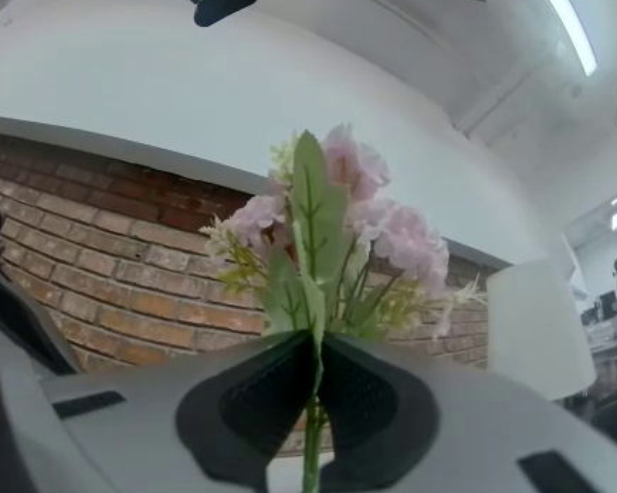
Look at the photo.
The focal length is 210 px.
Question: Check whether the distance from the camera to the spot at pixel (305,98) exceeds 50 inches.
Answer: No.

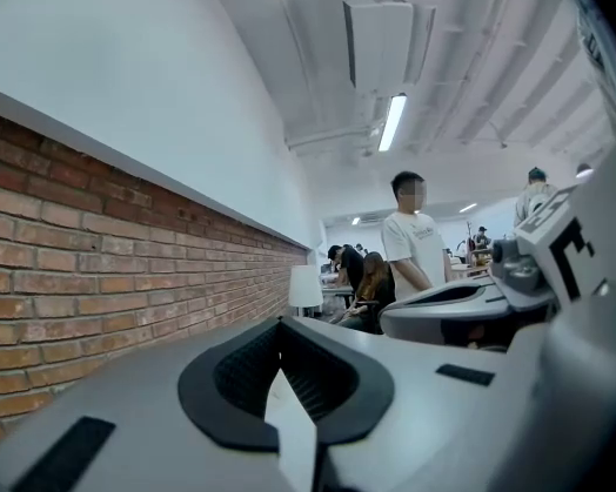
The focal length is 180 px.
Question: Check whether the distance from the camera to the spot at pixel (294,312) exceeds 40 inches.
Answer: Yes.

